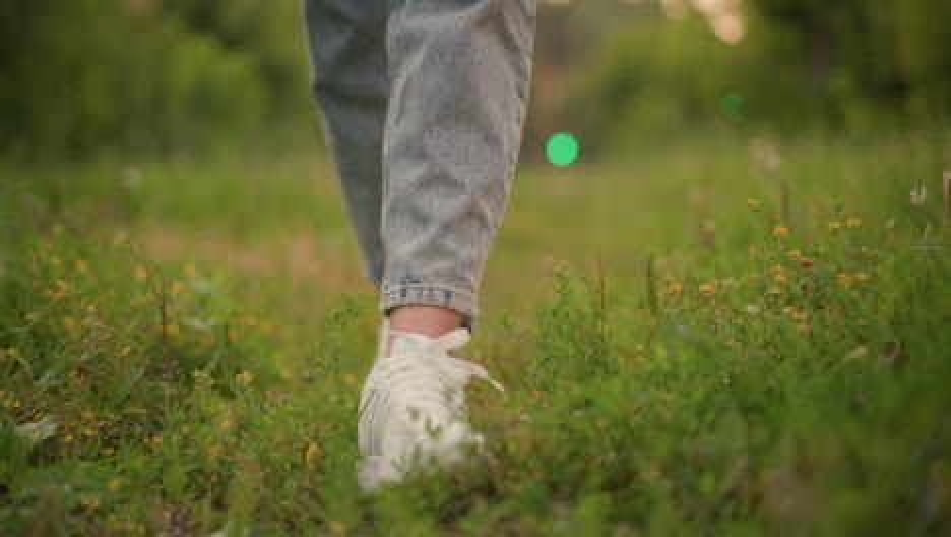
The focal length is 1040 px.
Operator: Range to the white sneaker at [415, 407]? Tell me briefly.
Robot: It's roughly 91.6 cm from the lens.
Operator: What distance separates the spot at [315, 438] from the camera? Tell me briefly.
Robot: Approximately 99.8 cm.
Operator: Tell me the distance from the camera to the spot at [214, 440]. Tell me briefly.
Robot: About 99.5 cm from the camera.
